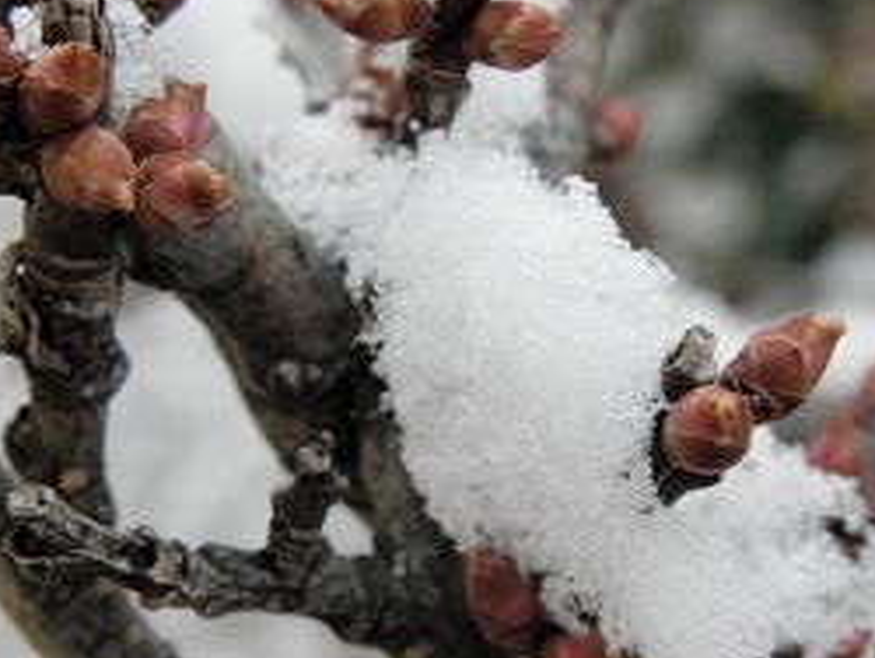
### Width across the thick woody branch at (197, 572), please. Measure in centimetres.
Approximately 0.3 centimeters

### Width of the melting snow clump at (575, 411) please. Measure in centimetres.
Approximately 1.7 centimeters

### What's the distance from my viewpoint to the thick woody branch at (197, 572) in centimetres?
Approximately 13.7 centimeters

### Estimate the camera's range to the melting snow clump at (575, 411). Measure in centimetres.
Approximately 14.4 centimeters

